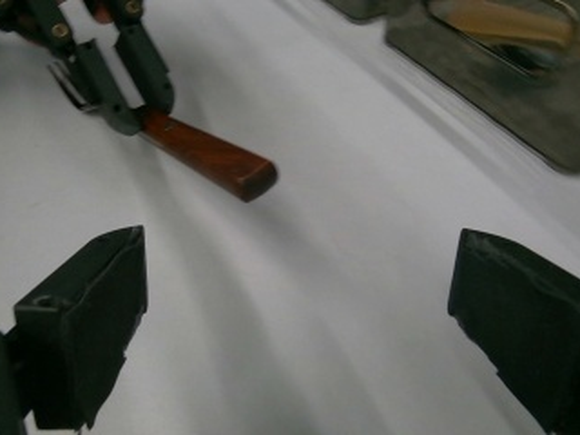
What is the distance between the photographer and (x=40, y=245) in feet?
0.547

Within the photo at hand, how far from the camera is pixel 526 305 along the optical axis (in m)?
0.076

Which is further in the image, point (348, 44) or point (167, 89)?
point (348, 44)

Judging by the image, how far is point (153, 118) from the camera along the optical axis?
0.173 metres

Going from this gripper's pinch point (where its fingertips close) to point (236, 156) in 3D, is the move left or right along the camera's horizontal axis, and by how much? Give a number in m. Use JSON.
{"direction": "left", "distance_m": 0.019}

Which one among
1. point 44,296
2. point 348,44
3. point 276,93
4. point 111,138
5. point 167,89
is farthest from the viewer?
point 348,44

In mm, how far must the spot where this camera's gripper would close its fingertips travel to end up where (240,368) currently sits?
54

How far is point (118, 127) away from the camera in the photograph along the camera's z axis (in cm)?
16.8

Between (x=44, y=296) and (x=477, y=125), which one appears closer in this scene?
(x=44, y=296)

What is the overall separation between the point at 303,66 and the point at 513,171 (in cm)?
13.3

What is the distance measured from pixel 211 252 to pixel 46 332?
107 mm

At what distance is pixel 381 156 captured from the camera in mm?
198

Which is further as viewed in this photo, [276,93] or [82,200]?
[276,93]

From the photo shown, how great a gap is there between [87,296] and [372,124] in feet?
0.590

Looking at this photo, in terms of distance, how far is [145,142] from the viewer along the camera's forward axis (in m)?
0.207

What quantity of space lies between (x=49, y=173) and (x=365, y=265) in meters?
0.163

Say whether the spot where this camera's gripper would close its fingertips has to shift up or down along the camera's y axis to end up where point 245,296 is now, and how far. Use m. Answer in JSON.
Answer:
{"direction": "down", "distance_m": 0.024}

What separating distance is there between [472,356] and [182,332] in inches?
4.02

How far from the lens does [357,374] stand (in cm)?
13.5

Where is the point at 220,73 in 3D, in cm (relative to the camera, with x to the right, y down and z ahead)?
(-4.4, -9.1, 24.6)

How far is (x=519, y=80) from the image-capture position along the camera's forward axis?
0.193 m

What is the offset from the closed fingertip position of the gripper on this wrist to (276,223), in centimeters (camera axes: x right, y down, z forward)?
(-0.6, -0.4, 6.1)

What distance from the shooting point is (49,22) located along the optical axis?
15.0 centimetres

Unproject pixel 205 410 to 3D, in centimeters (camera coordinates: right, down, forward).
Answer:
(-2.8, 6.4, 12.7)

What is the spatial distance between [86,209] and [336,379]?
134mm

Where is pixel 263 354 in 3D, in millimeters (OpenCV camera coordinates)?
(-10, 48, 139)

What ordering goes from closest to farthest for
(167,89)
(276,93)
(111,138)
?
(167,89) < (111,138) < (276,93)
